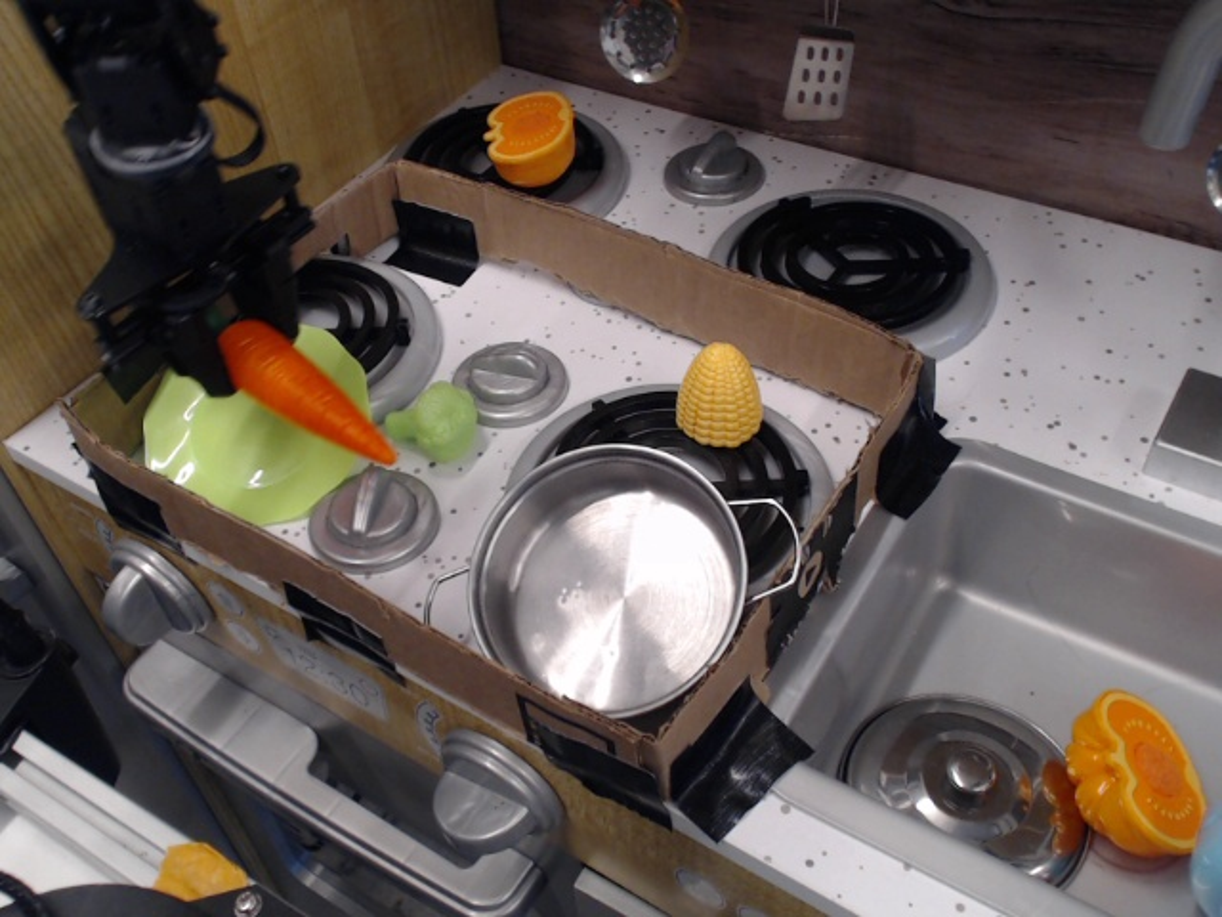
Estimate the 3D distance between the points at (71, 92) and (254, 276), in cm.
10.0
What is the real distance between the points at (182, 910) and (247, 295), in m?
0.272
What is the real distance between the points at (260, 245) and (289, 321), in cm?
3.9
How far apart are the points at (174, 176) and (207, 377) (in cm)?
9.0
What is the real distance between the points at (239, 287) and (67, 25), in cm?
12.4
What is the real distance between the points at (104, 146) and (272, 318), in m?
0.102
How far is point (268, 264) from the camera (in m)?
0.447
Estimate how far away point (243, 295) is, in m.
0.475
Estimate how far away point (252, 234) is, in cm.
44.5
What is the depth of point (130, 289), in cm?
41.0
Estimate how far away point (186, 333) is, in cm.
42.8
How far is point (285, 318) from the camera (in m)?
0.471
